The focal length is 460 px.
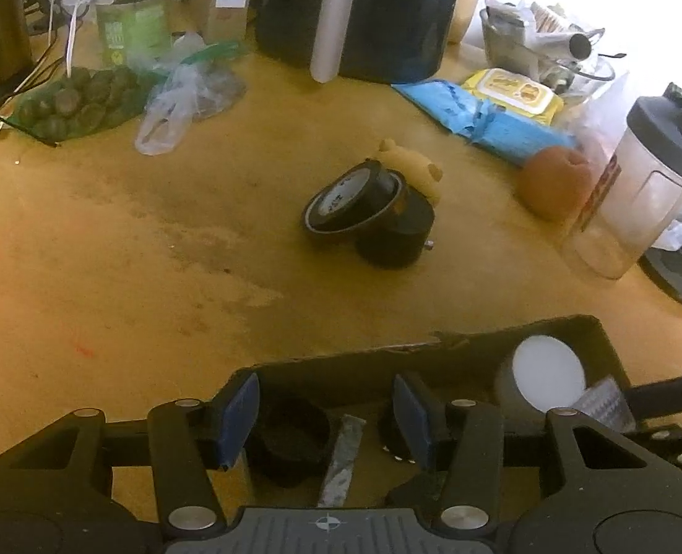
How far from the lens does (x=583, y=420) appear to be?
0.09 metres

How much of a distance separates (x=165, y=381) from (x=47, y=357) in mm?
90

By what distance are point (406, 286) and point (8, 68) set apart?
57.2cm

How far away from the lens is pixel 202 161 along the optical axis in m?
0.41

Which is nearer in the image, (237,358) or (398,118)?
(237,358)

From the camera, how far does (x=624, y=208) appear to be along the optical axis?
0.33 m

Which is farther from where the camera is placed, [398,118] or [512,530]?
[398,118]

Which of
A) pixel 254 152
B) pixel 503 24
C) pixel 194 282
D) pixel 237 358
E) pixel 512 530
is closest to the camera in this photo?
pixel 512 530

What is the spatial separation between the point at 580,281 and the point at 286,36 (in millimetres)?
448

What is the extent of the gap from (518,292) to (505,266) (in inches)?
1.12

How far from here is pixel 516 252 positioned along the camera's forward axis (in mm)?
405

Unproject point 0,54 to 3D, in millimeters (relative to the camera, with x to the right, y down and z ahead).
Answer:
(-440, -290, 422)

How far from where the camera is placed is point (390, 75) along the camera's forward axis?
54.7 centimetres

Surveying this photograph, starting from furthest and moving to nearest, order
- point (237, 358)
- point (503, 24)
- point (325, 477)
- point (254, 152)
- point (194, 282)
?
point (503, 24) > point (254, 152) > point (194, 282) > point (237, 358) > point (325, 477)

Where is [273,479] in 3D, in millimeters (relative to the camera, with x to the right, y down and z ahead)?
(-36, 111, 233)

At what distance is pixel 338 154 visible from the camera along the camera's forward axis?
17.72 inches

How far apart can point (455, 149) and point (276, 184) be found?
0.692 feet

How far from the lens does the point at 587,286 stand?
395 millimetres

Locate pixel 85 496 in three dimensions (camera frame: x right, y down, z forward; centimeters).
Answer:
(-4.1, 3.5, 5.9)

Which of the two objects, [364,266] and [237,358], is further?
[364,266]

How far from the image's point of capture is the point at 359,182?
35.9 centimetres

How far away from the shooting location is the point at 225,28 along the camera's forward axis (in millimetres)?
536

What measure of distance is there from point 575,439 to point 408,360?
0.535 feet
